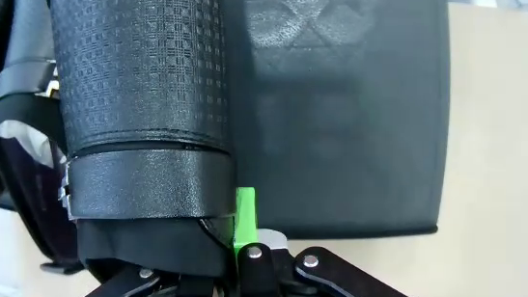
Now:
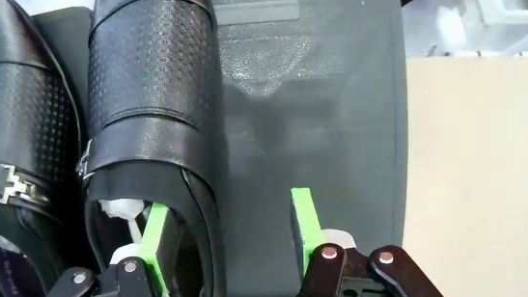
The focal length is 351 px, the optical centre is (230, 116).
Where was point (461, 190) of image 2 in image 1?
[497, 140]
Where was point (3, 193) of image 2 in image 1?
[46, 87]
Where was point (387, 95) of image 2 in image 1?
[433, 22]
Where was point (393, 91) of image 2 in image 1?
[439, 18]
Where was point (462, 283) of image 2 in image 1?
[494, 238]
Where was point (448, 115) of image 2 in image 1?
[486, 63]
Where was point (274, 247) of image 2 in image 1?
[317, 169]
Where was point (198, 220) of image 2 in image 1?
moved
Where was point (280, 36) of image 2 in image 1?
out of view
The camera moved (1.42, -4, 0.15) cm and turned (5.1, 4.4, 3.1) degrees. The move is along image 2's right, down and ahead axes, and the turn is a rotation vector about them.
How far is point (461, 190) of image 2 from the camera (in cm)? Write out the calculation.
In image 1: (497, 140)
Lens distortion: too large to triangulate
Estimated depth ≈ 30.2 cm
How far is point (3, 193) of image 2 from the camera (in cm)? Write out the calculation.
In image 1: (46, 87)
Lens distortion: too large to triangulate
Estimated depth ≈ 17.3 cm
